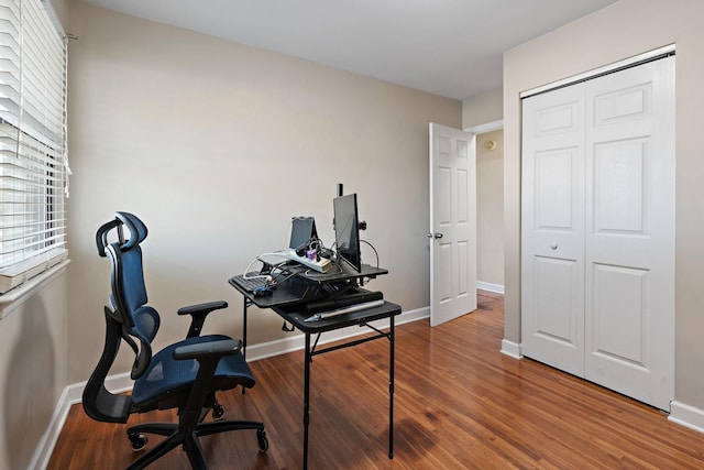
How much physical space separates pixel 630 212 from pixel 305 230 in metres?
2.12

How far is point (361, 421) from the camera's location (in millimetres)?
1999

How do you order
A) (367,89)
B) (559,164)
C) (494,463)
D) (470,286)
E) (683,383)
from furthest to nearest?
(470,286) > (367,89) > (559,164) > (683,383) > (494,463)

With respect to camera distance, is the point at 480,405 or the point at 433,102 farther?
the point at 433,102

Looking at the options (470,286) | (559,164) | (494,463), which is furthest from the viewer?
(470,286)

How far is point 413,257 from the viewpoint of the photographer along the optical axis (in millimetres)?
3768

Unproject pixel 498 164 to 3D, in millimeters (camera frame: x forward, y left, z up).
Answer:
(5016, -2179, 1045)

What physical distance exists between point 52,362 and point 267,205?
5.47 ft

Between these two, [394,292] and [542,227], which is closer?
[542,227]

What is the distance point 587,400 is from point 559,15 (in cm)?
259

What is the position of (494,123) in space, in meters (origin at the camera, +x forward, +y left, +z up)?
(3.77, -1.59, 1.24)

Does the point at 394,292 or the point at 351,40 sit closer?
the point at 351,40

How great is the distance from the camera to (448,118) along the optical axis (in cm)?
400

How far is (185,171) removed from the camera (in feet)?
8.21

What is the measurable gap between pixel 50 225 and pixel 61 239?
10cm

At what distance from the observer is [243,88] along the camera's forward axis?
8.90ft

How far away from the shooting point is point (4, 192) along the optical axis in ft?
4.52

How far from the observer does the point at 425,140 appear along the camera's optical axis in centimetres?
380

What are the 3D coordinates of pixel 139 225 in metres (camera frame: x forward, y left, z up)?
(1.62, 1.02, 0.05)

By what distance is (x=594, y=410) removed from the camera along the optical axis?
209 centimetres

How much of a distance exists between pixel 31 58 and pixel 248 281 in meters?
1.48

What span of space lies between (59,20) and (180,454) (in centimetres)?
252

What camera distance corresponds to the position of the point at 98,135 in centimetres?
222
